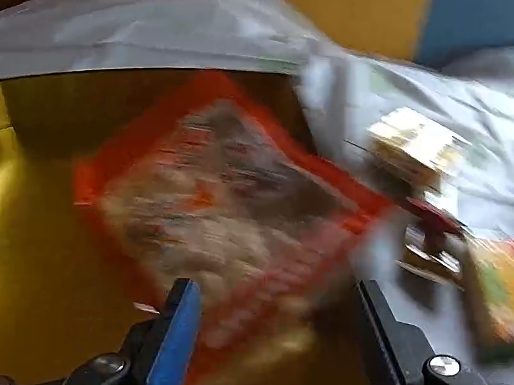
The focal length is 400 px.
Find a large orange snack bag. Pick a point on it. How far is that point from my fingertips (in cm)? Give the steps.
Where the fingertips would meet: at (273, 286), depth ≈ 13.1 cm
Large orange snack bag: at (204, 189), depth ≈ 24.4 cm
Forward = object depth - fingertip depth = 24.4 - 13.1 = 11.3 cm
Right of the fingertips ≈ -4.3 cm
Down from the fingertips ≈ -3.1 cm
Straight-line distance = sqrt(forward^2 + right^2 + down^2) = sqrt(11.3^2 + (-4.3)^2 + (-3.1)^2) = 12.5 cm
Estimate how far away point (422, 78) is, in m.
0.486
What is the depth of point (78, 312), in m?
0.206
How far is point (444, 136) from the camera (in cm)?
32.7
